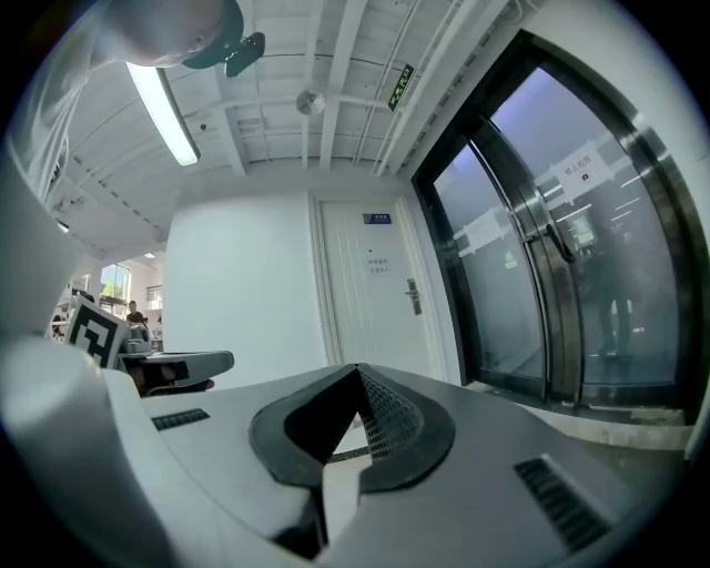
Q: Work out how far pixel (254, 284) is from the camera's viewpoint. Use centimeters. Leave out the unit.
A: 116.2
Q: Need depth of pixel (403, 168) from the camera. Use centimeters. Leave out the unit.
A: 180.6
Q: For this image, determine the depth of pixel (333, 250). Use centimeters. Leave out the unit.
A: 140.8
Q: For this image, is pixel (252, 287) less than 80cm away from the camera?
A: No
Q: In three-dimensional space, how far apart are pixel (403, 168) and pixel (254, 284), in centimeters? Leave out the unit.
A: 208.7
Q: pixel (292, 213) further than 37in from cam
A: Yes
